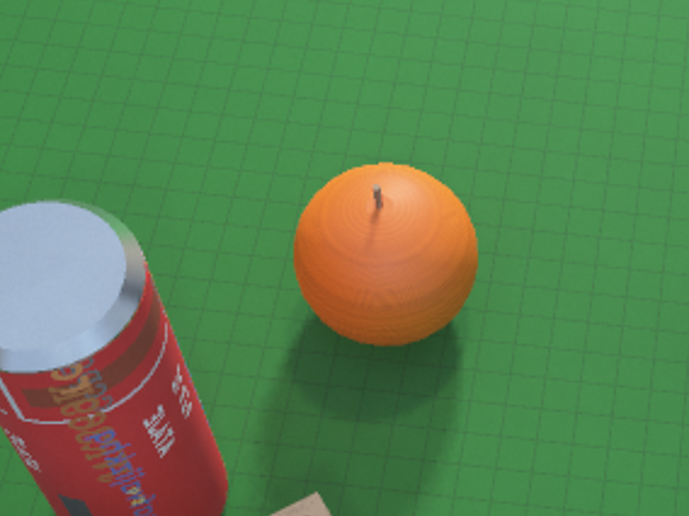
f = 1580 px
<question>If I'm looking through this camera, how far away is the can seen at (83, 376)?</question>
<answer>Approximately 420 millimeters</answer>
<question>Determine whether point (420, 221) is positioned farther from the camera than point (40, 403).</question>
<answer>Yes</answer>
<question>How far do you reckon point (420, 221) is from the can seen at (83, 376)?</question>
<answer>Approximately 141 millimeters</answer>
<question>Let me know the depth of point (452, 459).</question>
<answer>Approximately 531 millimeters</answer>
<question>Could you work out the distance between point (40, 403) and point (452, 459)?</question>
<answer>Approximately 157 millimeters</answer>
<question>How far away does point (270, 129) sit from the point where this was shot?</question>
<answer>Approximately 616 millimeters</answer>
<question>Estimate the distance from the camera to point (362, 182).</question>
<answer>Approximately 529 millimeters</answer>
<question>how far away is point (631, 182) from the camera in this shot</question>
<answer>Approximately 587 millimeters</answer>
